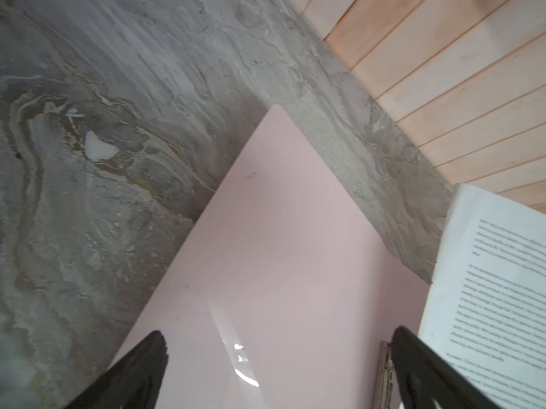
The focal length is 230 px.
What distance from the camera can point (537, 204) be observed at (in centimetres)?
49.0

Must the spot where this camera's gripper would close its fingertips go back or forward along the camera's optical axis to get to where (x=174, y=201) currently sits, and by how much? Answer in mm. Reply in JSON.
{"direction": "forward", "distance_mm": 97}

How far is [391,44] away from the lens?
356 millimetres

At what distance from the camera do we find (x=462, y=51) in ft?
1.099

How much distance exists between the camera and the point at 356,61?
1.279 feet

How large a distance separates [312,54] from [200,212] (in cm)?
26.7

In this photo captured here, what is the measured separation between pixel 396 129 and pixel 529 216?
0.225m

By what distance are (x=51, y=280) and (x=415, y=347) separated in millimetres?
197

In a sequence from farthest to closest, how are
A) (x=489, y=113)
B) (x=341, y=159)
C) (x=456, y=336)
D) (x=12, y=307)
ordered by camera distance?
(x=489, y=113) → (x=341, y=159) → (x=456, y=336) → (x=12, y=307)

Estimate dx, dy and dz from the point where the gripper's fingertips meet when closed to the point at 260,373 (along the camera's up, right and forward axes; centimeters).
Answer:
(-8.1, -1.2, 10.0)

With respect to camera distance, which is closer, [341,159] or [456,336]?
[456,336]

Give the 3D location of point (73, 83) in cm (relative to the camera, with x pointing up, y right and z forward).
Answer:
(8.2, -14.5, 17.3)

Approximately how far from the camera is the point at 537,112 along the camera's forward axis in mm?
363

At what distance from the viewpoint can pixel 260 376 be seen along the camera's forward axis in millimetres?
192

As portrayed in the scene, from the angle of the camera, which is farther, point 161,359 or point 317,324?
point 317,324

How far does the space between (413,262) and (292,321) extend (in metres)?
0.237

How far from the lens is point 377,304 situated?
283 millimetres

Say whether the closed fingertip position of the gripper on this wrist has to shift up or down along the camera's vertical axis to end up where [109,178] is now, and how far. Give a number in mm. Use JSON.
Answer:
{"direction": "up", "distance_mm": 71}

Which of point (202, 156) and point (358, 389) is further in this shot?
point (358, 389)

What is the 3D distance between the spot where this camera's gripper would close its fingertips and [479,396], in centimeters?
6.4

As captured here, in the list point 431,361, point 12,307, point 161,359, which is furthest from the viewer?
point 12,307

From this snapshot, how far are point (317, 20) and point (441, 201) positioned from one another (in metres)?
0.376

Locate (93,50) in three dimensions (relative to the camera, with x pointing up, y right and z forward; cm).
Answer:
(11.2, -13.9, 18.5)

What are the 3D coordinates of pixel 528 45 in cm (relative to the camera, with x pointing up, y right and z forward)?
(20.1, 34.7, 30.8)

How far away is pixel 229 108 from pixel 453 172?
514 mm

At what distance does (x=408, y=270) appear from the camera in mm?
333

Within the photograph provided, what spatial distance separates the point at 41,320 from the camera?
137mm
